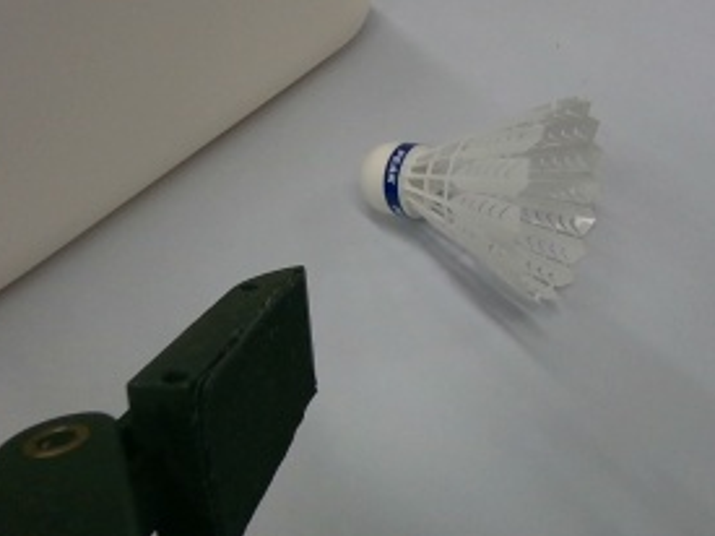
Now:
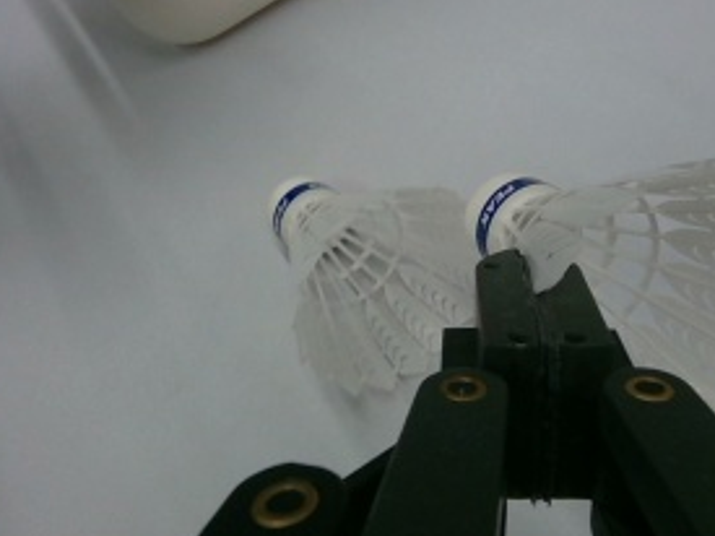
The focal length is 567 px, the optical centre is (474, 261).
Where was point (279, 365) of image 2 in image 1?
out of view
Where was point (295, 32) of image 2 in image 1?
[55, 327]
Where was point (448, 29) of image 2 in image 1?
hidden
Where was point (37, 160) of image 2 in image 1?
out of view
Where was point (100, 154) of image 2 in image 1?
out of view
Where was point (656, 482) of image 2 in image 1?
on the gripper
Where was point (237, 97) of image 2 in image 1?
out of view
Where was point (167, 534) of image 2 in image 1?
out of view
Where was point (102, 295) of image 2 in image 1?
out of view
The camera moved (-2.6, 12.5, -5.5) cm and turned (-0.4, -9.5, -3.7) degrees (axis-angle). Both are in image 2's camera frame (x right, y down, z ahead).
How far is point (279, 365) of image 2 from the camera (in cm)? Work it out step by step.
In image 1: out of view, so can't triangulate
Depth by eye ≈ 18.9 cm
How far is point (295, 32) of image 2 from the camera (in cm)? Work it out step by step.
In image 1: (55, 327)
Lens distortion: small
With the camera's turn undone = (55, 327) rotated by (0.4, 9.5, 3.7) degrees = (183, 295)
Disparity in y = 295 - 32 = 263 px
Pixels from centre = 295 - 261 = 34 px
Depth = (focal length · move down - pixels from centre · move ahead) / disparity = (567 · 12.5 - 34 · (-5.5)) / 263 = (7087.5 - (-187)) / 263 = 7274.5 / 263 = 27.7 cm
